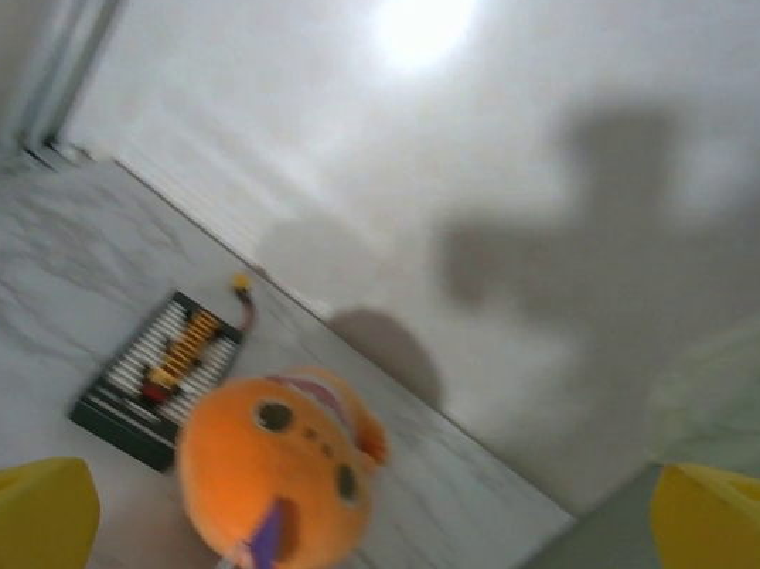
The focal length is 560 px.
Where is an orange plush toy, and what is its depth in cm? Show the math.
Pixel: (279, 453)
Edges: (248, 380), (324, 568)
Apparent size = sqrt((324 - 248)**2 + (568 - 380)**2) = 203 px
Actual size ~ 10.8 cm
Depth = focal length * actual size / apparent size = 560 * 10.8 / 203 = 29.8 cm
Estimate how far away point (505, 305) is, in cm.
54.4
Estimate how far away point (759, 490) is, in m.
0.08
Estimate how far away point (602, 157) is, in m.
0.47
